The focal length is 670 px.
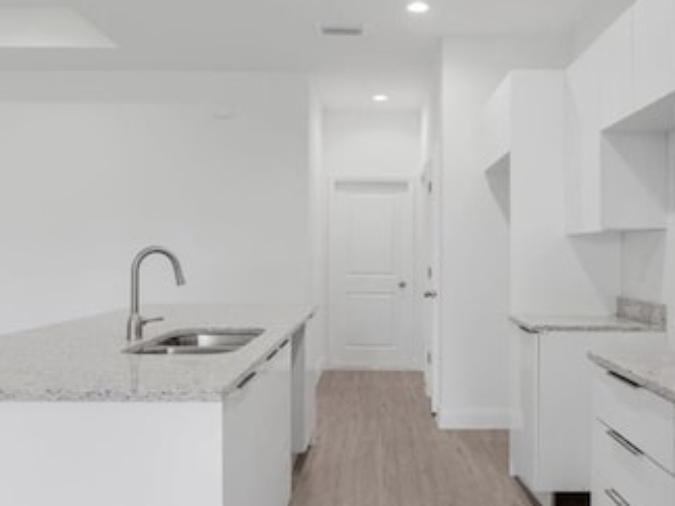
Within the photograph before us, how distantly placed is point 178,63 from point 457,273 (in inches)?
114

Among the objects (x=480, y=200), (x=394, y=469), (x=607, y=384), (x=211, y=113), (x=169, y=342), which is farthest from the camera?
(x=211, y=113)

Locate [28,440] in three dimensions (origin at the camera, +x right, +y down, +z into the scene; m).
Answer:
(-0.71, 0.44, 1.64)

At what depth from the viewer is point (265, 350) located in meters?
2.13

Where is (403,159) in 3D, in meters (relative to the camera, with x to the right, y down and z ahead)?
(0.70, -0.98, 6.99)

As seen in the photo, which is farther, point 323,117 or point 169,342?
point 323,117

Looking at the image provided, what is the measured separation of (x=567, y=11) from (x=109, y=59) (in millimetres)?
3516

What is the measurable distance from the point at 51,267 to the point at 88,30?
203 centimetres

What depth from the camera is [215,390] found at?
1556 mm

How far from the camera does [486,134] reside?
14.1ft

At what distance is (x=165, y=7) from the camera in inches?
169

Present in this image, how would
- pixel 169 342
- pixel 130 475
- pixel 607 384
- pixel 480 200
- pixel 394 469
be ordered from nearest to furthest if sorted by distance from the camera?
1. pixel 130 475
2. pixel 607 384
3. pixel 169 342
4. pixel 394 469
5. pixel 480 200

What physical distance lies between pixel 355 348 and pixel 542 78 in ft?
13.5

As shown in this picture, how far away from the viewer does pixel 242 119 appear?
5817mm

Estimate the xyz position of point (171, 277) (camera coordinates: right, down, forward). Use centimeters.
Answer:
(-140, 21, 591)

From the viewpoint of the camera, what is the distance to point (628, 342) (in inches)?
113

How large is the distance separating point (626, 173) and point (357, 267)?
4343mm

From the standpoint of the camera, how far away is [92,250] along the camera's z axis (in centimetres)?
593

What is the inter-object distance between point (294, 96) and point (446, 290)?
2.28 m

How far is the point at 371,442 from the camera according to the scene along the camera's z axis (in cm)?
422

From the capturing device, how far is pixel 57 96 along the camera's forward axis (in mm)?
5892

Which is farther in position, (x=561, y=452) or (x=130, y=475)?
(x=561, y=452)

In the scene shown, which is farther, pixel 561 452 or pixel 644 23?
pixel 561 452
